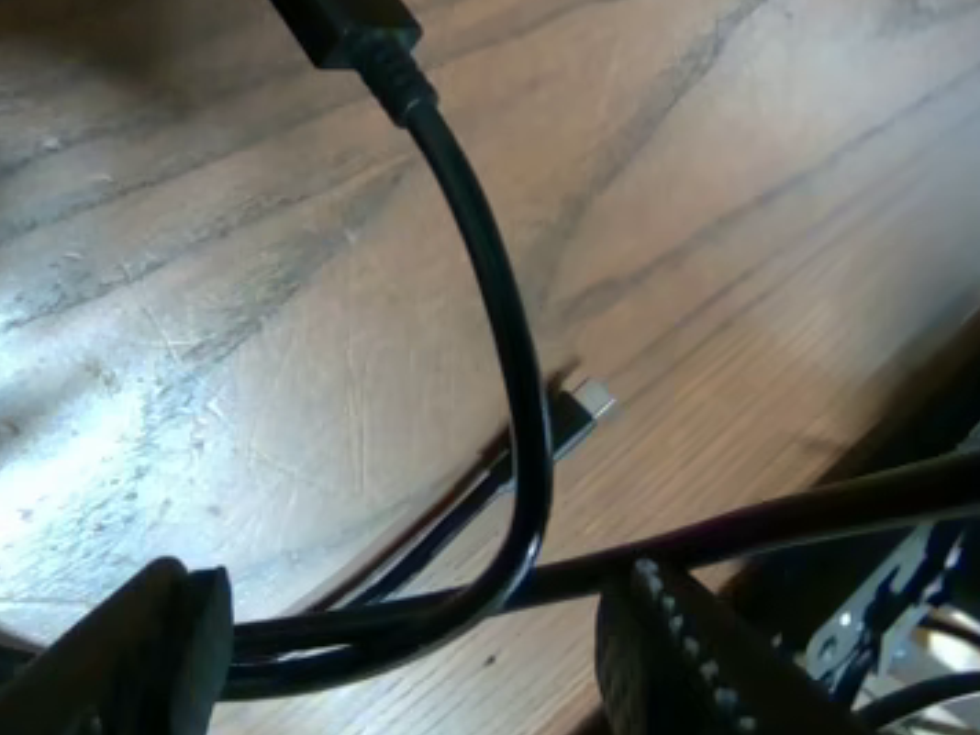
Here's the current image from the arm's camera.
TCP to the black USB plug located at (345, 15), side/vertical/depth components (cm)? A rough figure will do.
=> 1 cm to the left, 6 cm up and 4 cm forward
